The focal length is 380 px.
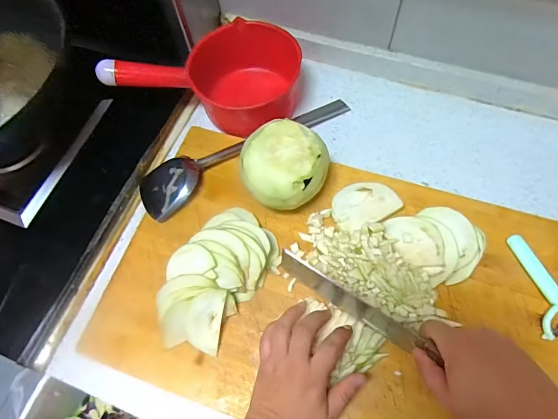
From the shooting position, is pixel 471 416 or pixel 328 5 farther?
pixel 328 5

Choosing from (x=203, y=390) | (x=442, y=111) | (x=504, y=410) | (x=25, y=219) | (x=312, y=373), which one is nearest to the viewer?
(x=504, y=410)

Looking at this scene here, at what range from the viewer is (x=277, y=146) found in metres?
0.465

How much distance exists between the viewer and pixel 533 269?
0.466 metres

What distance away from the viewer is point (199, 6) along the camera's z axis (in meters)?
0.600

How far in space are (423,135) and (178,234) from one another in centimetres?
39.7

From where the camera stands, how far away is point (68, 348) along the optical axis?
478 mm

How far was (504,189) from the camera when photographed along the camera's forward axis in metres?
0.548

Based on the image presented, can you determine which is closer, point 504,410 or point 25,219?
point 504,410

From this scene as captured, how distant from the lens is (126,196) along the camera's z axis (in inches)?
21.80

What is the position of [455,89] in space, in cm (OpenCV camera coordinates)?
(28.4, -19.2, 61.2)

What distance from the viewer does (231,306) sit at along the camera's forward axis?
0.460 metres

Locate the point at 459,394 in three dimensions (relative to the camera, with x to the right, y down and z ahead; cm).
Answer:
(14.2, 14.5, 29.9)

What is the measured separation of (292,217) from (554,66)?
1.431 ft

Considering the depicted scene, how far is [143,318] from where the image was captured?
466 mm

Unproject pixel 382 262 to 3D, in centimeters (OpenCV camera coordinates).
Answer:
(12.2, 6.2, 44.7)

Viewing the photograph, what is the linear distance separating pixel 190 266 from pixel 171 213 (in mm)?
111

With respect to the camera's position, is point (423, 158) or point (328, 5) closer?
point (423, 158)

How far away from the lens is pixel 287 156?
0.459 meters

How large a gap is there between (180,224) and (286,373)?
0.247 meters

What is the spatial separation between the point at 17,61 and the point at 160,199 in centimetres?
30.4

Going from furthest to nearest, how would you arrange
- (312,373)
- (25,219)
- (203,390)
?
(25,219), (203,390), (312,373)

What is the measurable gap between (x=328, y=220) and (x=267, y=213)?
85 mm
